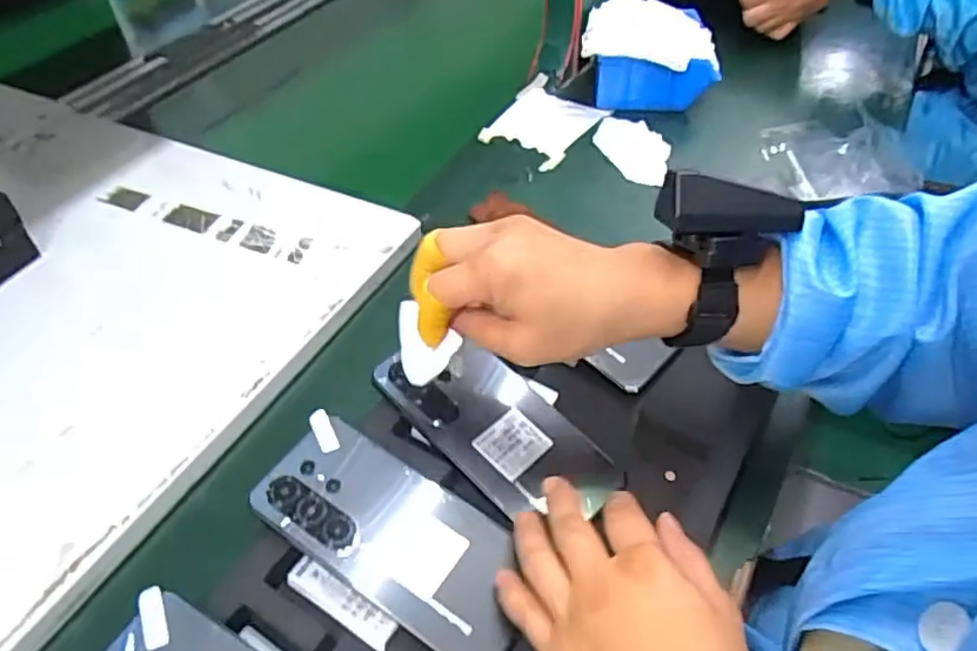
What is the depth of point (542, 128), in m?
0.741
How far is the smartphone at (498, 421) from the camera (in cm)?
45.3
